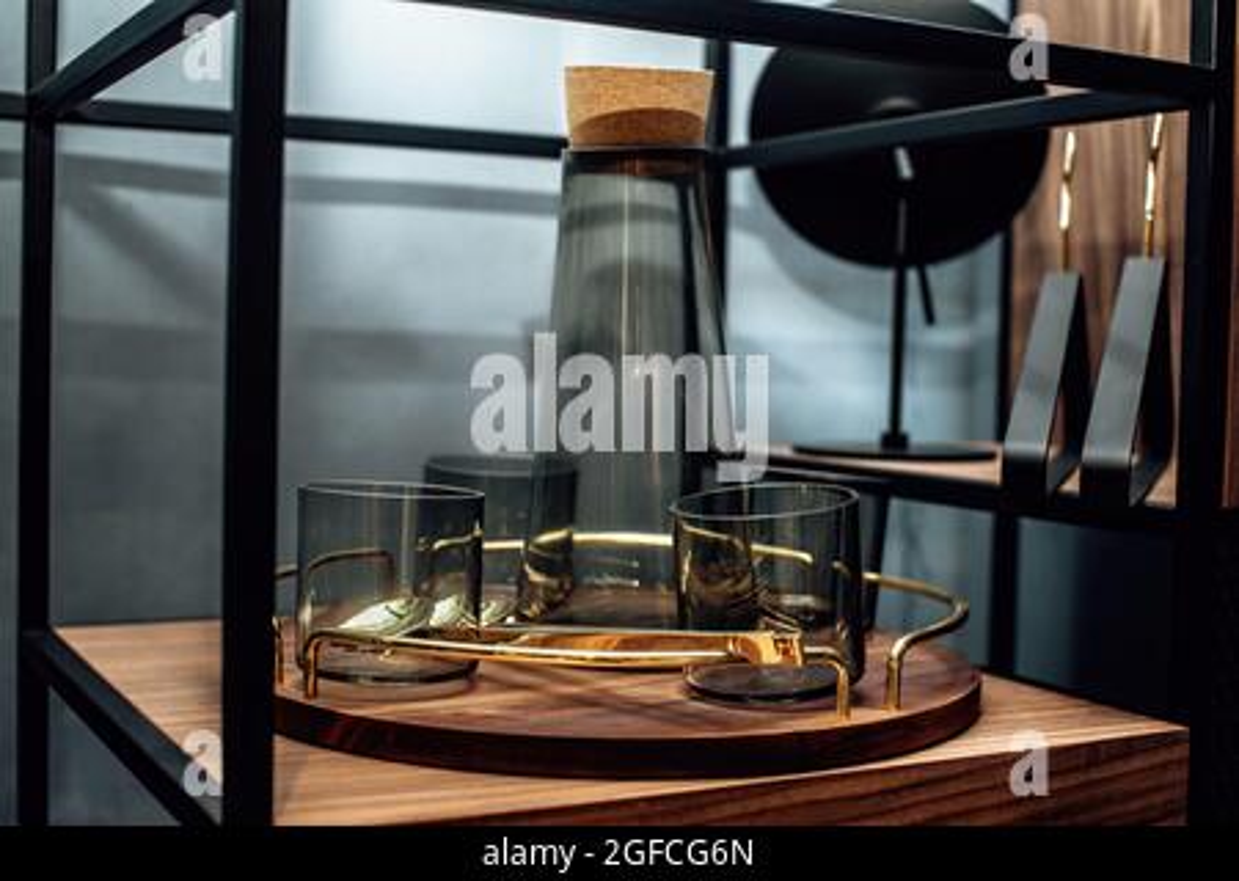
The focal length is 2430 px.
> Estimate the smoked glass tumbler at (772,582)'s real width, not how big it looks in the image.
1. 22mm 2. 43mm 3. 84mm
3. 84mm
> 200mm wide hole, the glass carafe at (651,384) pass or not
1. No 2. Yes
2. Yes
> I'd like the distance from the camera to the cork stopper at (637,105).
1. 1187mm 2. 203mm 3. 659mm 4. 366mm
1. 1187mm
> Tell me the actual length of the cork stopper at (637,105).
1. 125mm 2. 226mm 3. 69mm
3. 69mm
> Estimate the distance from the camera to the smoked glass tumbler at (772,582).
1. 618mm 2. 1094mm
2. 1094mm
